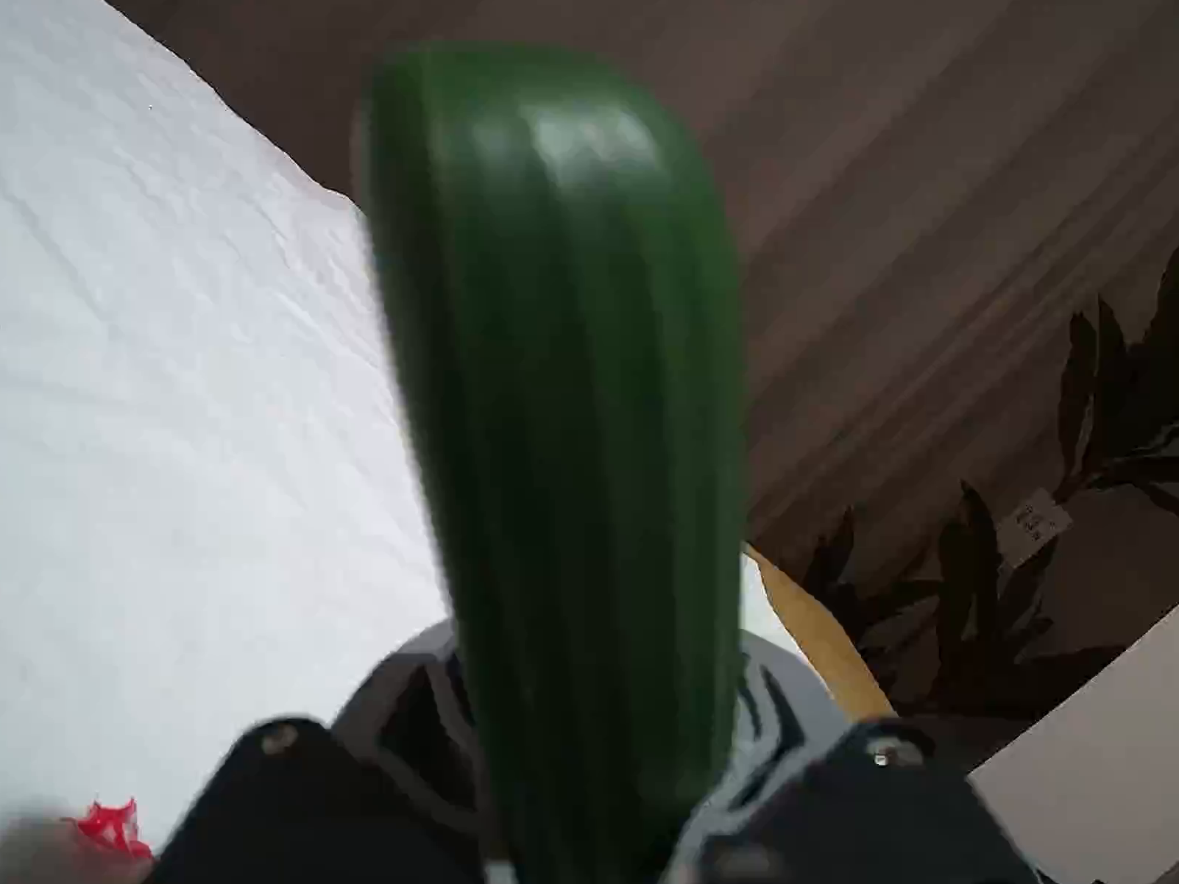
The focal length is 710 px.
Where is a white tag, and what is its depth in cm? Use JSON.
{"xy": [1035, 519], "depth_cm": 113.9}
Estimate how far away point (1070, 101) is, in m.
1.096
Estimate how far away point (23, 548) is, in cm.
12.1
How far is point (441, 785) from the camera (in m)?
0.077
